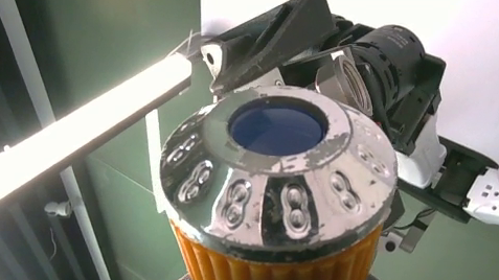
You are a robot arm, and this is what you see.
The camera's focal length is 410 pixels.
lens-to-chrome cap located at (x=293, y=196) distance: 5.8 centimetres
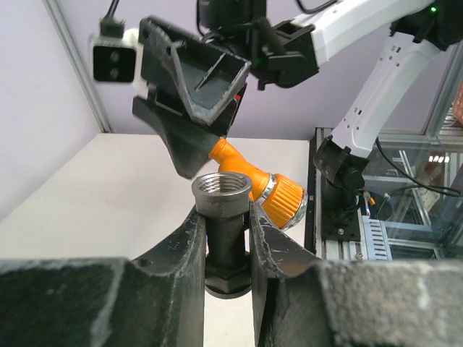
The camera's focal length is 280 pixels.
lens-to-grey fitting located at (x=235, y=186) distance: 12.8 centimetres
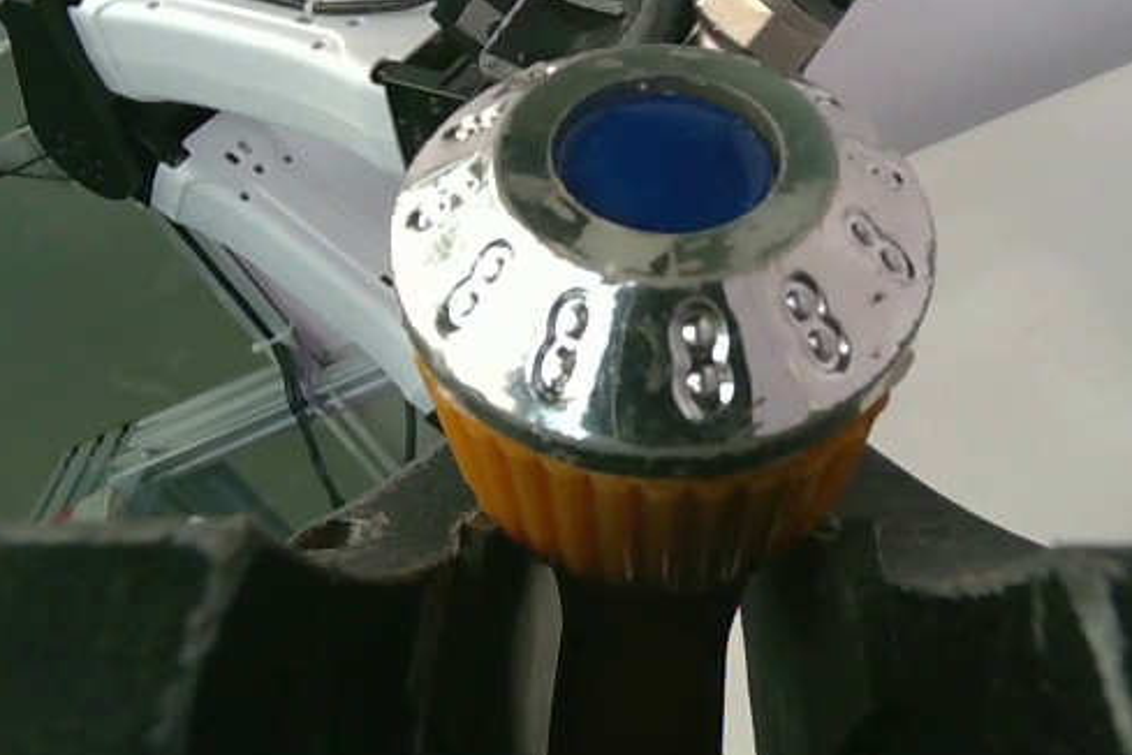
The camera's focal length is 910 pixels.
lens-to-chrome cap located at (x=637, y=350) distance: 6.6 centimetres
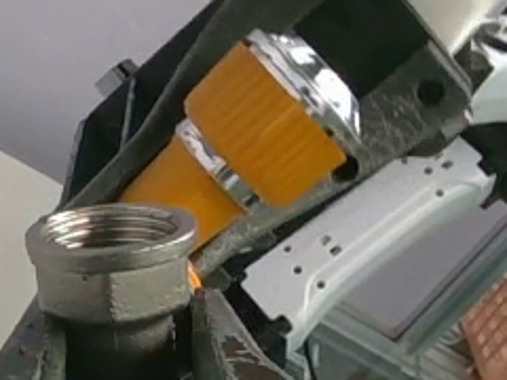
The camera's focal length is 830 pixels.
lens-to-grey fitting located at (x=110, y=260) distance: 11.5 centimetres
